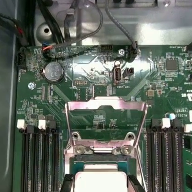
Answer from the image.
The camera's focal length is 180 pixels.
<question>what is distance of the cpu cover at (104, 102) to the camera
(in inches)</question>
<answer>Looks like 5.2 inches.</answer>
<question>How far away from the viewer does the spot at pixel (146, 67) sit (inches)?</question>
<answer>7.6 inches.</answer>
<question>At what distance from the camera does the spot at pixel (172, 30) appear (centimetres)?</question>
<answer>It's about 21.3 centimetres away.</answer>
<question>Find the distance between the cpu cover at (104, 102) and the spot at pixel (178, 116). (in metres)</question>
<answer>They're about 0.095 metres apart.</answer>
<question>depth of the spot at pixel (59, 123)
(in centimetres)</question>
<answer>It's about 18.3 centimetres away.</answer>
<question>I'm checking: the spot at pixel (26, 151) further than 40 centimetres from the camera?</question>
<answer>no</answer>
